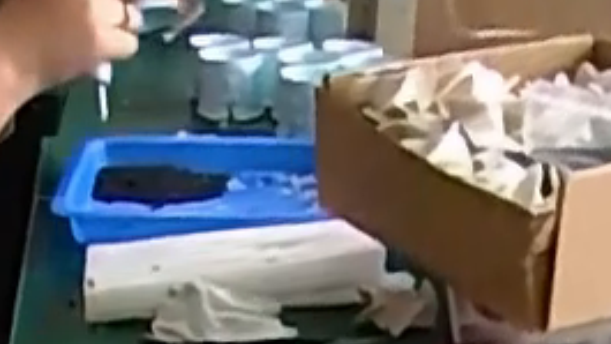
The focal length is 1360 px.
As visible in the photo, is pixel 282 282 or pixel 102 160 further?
pixel 102 160

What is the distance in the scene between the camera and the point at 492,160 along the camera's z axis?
62.6 cm

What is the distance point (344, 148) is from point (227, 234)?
0.136 metres

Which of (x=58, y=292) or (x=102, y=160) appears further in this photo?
(x=102, y=160)

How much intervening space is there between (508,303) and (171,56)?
2.015ft

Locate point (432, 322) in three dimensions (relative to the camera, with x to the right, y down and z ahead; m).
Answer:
(0.067, 0.079, 0.716)

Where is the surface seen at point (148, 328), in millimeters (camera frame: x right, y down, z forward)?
(-80, 80, 697)

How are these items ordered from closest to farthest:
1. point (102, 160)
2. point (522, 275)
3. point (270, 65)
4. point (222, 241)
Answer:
point (522, 275) → point (222, 241) → point (102, 160) → point (270, 65)

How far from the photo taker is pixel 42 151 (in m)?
1.048

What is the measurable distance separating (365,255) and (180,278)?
3.96 inches

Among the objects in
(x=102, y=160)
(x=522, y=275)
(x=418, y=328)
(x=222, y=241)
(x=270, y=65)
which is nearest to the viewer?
(x=522, y=275)

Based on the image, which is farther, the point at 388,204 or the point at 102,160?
the point at 102,160

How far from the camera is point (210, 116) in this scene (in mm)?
1116

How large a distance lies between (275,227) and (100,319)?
124 mm

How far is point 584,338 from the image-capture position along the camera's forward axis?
2.191 ft

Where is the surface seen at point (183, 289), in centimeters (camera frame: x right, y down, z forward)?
(-6.3, 6.1, 70.9)

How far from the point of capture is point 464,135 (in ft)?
2.039

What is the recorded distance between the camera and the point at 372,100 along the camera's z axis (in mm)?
654

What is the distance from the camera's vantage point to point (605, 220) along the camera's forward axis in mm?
549

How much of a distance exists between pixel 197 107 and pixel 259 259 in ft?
1.370

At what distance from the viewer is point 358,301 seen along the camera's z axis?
726mm

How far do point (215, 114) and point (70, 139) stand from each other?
0.472 feet

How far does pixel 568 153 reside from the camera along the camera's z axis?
0.643 metres
